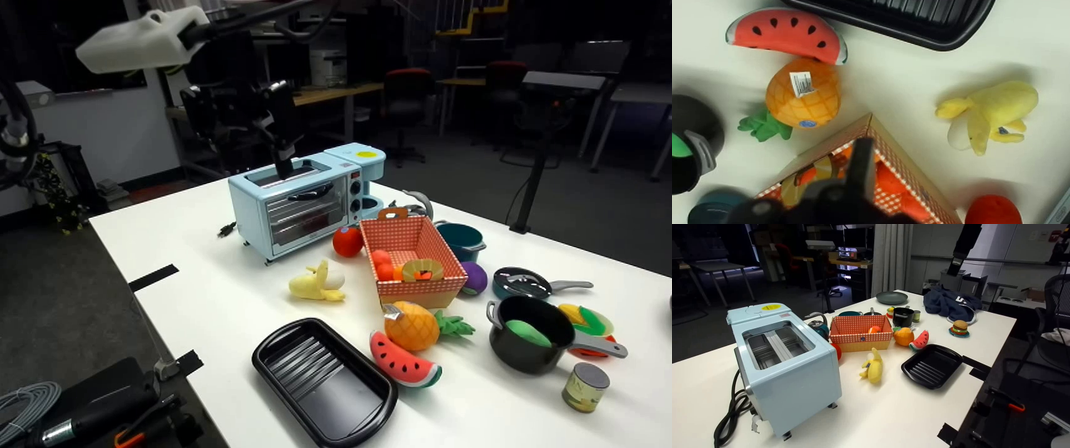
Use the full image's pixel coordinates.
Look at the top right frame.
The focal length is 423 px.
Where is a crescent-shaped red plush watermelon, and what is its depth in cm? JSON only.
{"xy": [787, 33], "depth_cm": 47.8}
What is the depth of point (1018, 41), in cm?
51.8
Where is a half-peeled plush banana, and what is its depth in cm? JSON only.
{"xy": [1002, 104], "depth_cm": 51.1}
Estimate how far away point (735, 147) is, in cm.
62.2
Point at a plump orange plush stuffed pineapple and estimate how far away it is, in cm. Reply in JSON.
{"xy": [803, 106], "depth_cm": 47.4}
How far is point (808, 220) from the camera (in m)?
0.11
